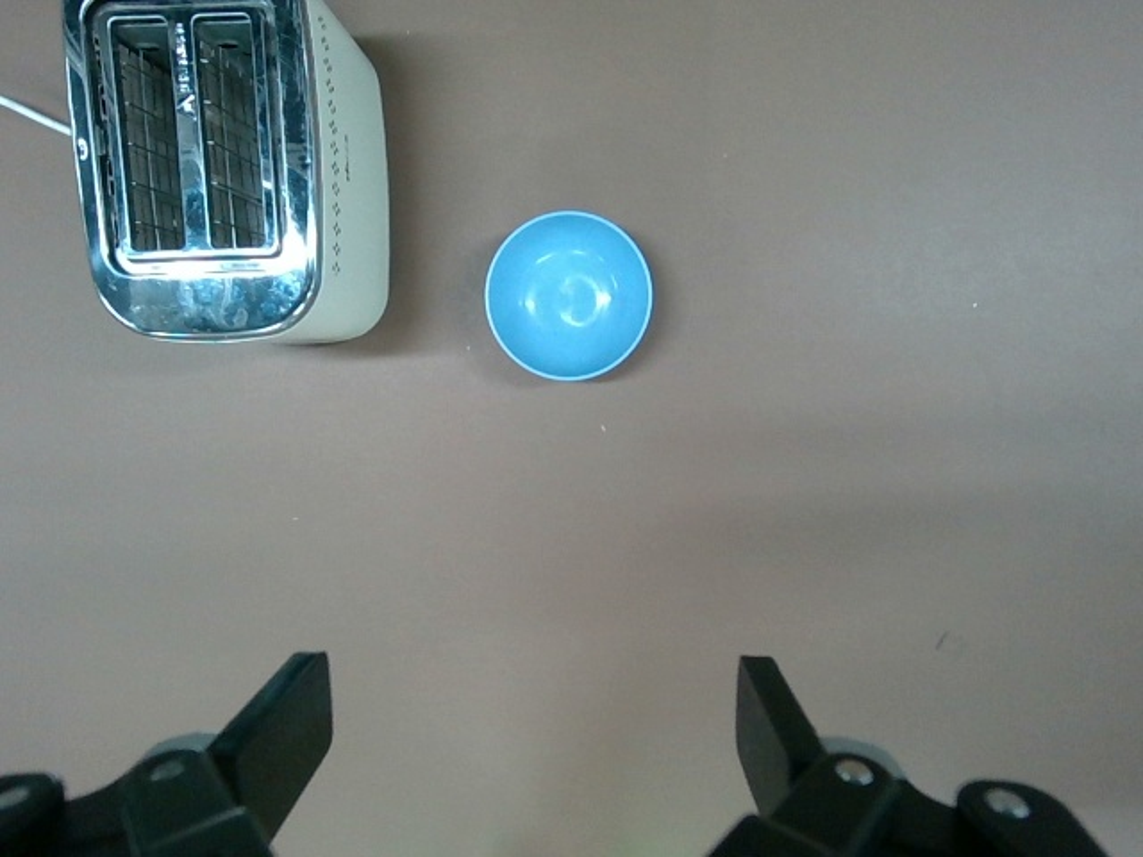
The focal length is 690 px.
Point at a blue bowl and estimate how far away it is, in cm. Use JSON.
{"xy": [568, 277], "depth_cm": 58.7}
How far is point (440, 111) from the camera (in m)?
0.593
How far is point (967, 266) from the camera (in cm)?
59.6
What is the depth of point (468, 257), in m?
0.609
